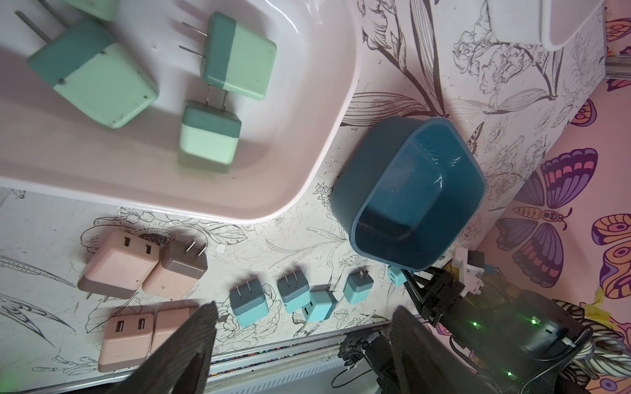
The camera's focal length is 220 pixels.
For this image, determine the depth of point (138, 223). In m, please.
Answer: Point (138, 223) sits about 0.201 metres away.
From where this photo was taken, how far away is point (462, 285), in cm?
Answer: It's 36.7 centimetres away.
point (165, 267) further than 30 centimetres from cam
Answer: Nope.
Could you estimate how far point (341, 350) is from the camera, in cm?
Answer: Somewhere near 50.6 centimetres.
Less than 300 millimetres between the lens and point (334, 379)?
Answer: Nope.
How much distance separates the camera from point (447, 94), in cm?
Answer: Its depth is about 30.4 centimetres.
